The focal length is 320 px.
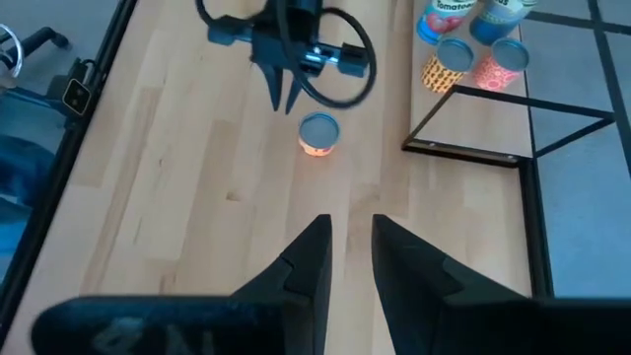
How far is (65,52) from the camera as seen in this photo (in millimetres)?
1439

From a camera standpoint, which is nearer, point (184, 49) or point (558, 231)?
point (184, 49)

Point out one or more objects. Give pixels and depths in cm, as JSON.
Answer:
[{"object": "short can", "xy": [319, 133], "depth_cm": 50.1}]

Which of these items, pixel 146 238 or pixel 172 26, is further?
pixel 172 26

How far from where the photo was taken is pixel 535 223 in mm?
502

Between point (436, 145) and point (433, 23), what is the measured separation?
20.4 centimetres

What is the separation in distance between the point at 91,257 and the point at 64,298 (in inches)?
2.27

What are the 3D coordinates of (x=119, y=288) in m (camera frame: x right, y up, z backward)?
(-0.265, -0.154, -0.432)

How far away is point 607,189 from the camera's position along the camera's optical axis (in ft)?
4.918

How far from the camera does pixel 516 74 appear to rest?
0.495m

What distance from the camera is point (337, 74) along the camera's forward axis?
0.576 m

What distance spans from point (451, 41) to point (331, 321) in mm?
455

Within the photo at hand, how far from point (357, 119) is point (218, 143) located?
0.771 ft

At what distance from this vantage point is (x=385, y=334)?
44.6 cm

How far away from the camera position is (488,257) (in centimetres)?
49.3

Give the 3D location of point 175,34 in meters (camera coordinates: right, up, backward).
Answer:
(-0.249, 0.254, -0.570)

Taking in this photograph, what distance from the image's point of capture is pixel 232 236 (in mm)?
468

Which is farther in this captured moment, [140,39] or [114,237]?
[140,39]
